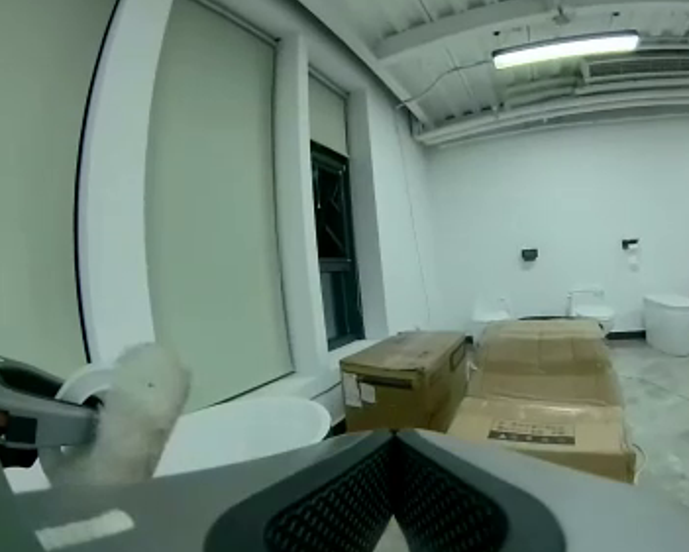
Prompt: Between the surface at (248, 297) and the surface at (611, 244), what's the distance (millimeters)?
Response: ~3158mm

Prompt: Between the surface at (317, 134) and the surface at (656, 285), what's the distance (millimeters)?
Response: ~3364mm

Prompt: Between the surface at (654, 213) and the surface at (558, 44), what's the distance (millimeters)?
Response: ~1909mm

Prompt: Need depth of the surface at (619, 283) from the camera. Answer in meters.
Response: Close to 2.135m.

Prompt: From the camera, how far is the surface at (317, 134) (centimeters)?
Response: Approximately 199.7cm.

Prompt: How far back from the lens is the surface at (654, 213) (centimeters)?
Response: 188.7cm.

